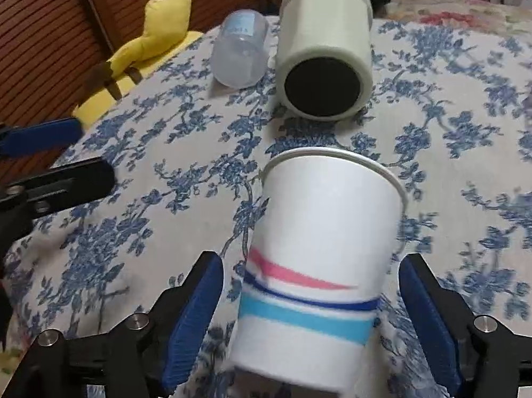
Given the location of the cloth seen at (513, 209), the move that brings the yellow plush toy seen at (166, 33) there in camera terms is 42.7 centimetres to the right, 31.8 centimetres down and 44.3 centimetres back.
Vertical direction of the yellow plush toy from the cup in the frame: up
toward the cup, the camera-relative depth direction for the cloth seen at (513, 209): closer
Since the cloth seen at (513, 209) won't move, the cup must go to the right in the image to meet it.
